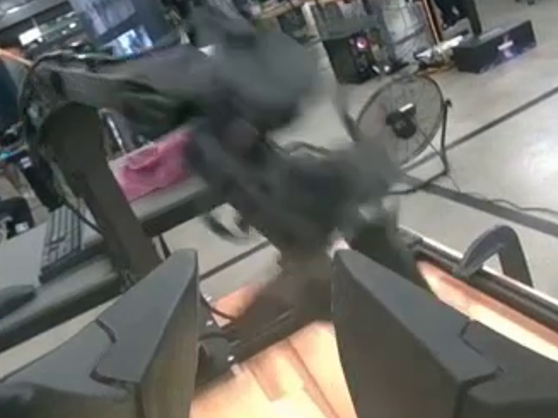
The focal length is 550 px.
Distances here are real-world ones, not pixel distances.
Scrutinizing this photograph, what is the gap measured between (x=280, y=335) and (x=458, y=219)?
2.02 meters

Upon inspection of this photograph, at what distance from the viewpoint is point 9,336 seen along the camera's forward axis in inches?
39.23

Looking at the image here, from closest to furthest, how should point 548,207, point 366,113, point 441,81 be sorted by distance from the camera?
point 548,207 → point 366,113 → point 441,81

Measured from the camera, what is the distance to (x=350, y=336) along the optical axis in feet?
0.32

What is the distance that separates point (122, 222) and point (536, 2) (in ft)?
19.17

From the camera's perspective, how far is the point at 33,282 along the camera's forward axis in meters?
1.10

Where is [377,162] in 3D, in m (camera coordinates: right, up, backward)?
(0.068, 0.033, -0.397)

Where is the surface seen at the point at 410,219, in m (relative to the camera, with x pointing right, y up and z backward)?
(0.634, -0.046, -2.799)

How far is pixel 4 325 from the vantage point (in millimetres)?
998

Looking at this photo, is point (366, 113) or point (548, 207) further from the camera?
point (366, 113)

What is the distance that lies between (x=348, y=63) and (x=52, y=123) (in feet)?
16.02

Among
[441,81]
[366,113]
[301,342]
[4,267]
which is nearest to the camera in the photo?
[301,342]

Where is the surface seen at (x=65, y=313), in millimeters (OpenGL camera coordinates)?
(-407, -198, -1022)

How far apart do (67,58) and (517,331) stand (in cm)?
57.1

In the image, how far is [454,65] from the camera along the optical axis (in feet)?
15.26

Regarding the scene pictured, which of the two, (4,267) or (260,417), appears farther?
(4,267)

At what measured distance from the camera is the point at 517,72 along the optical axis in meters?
4.02

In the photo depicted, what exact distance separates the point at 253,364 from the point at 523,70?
12.778 ft

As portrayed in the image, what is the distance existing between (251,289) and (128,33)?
1.899 ft

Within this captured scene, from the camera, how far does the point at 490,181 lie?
2803mm

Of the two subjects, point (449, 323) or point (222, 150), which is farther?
point (222, 150)

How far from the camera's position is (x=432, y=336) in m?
0.07

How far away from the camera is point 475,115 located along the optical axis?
3.61 meters
